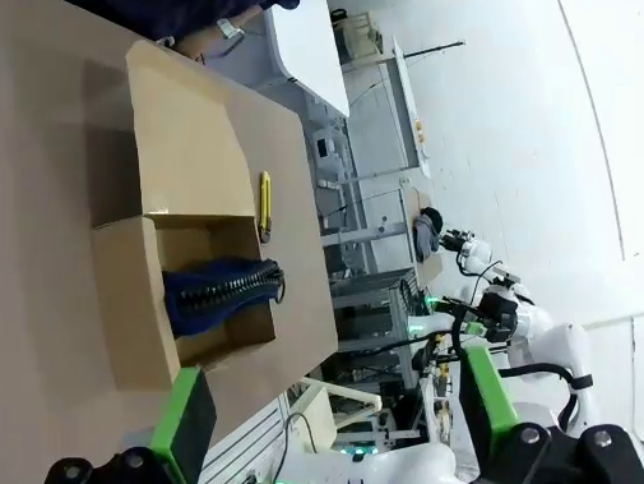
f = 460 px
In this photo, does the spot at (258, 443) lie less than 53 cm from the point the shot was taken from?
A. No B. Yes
A.
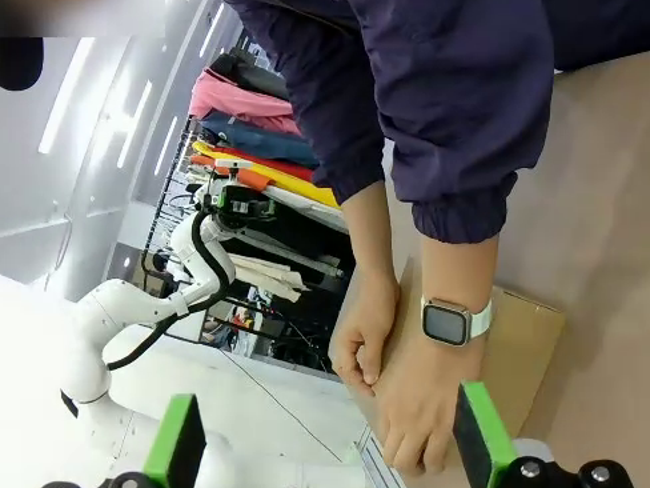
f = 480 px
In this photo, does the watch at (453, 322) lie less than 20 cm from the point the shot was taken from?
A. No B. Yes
A.
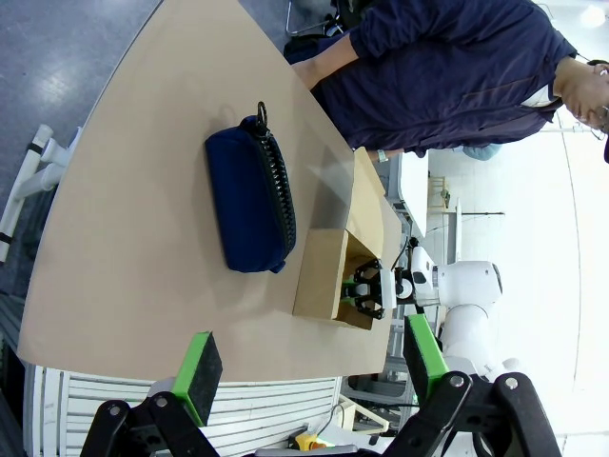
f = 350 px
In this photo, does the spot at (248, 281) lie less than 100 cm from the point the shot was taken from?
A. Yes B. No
A.
